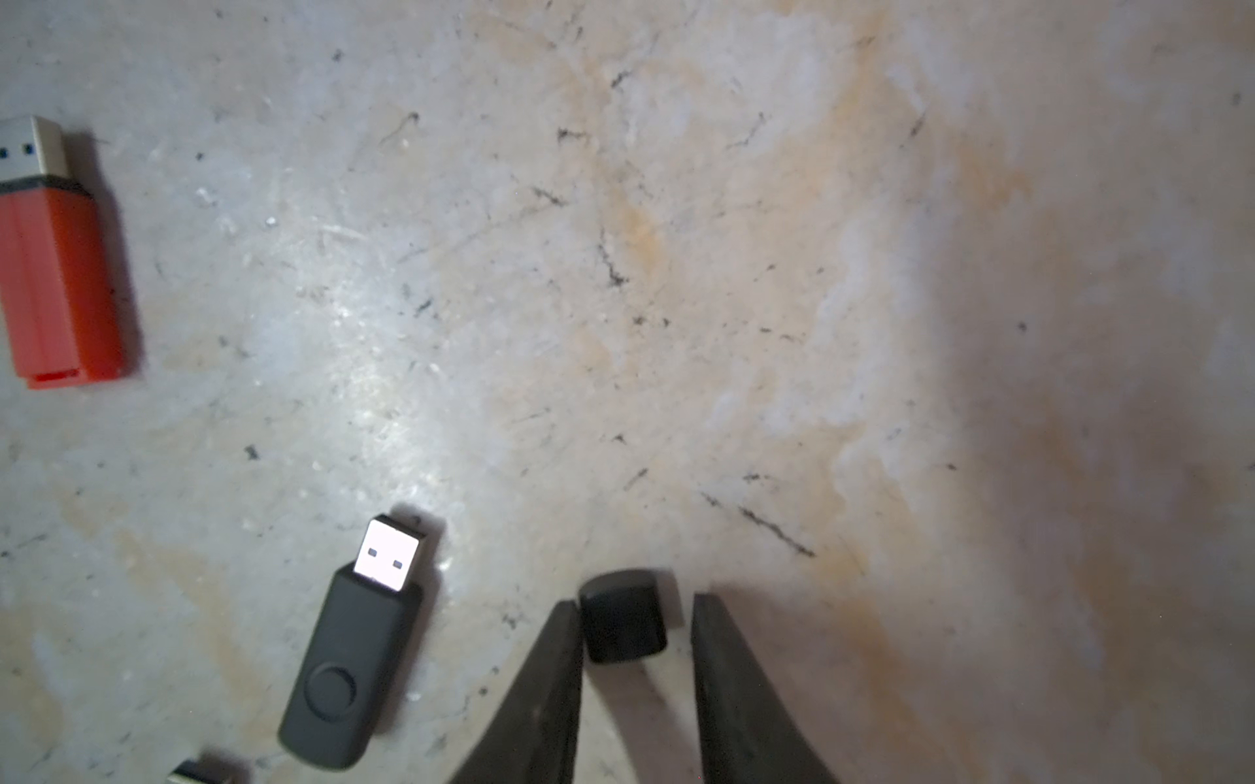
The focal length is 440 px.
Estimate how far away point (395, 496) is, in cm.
10.1
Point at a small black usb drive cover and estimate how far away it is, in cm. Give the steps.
Location: (368, 616)
Edges: (306, 653), (390, 683)
Size in pixels = √((390 − 306)² + (683 − 653)²) = 89 px
Physical size ≈ 1.9 cm
Distance from the camera = focal length × physical size ÷ size in pixels = 440 × 1.9 ÷ 89 = 9.4 cm
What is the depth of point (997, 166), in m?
0.091
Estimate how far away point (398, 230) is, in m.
0.097
